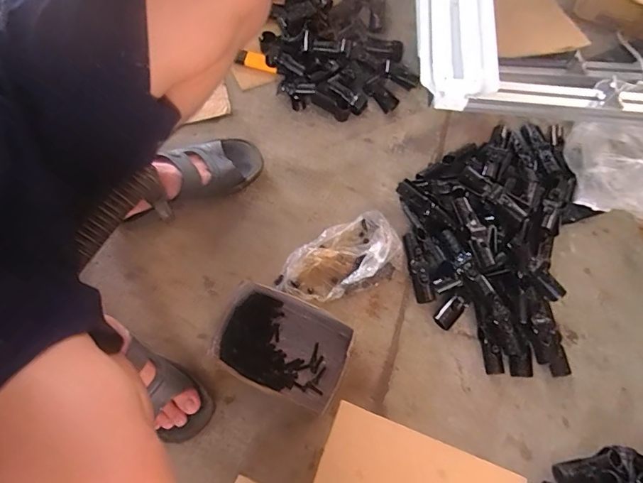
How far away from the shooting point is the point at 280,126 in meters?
0.878

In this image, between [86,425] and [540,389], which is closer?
[86,425]

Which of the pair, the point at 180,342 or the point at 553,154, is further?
the point at 553,154

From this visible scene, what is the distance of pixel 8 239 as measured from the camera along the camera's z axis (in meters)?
0.432

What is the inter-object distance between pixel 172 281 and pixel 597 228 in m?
0.802

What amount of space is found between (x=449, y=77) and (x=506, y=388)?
0.518 m

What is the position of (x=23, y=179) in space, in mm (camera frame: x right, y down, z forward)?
(-313, -65, 450)

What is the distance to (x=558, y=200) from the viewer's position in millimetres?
809

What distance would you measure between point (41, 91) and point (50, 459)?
40.8 cm

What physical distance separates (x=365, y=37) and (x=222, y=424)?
83.3 centimetres

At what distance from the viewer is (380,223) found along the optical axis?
76.5 cm

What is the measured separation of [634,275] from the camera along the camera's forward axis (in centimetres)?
81.4

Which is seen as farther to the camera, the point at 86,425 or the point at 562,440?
the point at 562,440

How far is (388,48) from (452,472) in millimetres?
812

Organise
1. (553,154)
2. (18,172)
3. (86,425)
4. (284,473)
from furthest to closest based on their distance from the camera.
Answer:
(553,154) > (284,473) > (18,172) > (86,425)

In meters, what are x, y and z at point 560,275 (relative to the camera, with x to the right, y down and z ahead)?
(0.440, 0.062, 0.793)

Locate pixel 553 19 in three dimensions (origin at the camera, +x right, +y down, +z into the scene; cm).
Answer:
(52.0, -49.7, 96.4)

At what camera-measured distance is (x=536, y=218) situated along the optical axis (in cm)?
77.8

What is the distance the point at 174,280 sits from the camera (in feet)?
2.499

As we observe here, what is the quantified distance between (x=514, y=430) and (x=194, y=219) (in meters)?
0.660

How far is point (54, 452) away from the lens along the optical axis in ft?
0.946

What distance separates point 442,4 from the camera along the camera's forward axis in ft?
2.514

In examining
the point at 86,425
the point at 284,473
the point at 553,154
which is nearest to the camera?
the point at 86,425
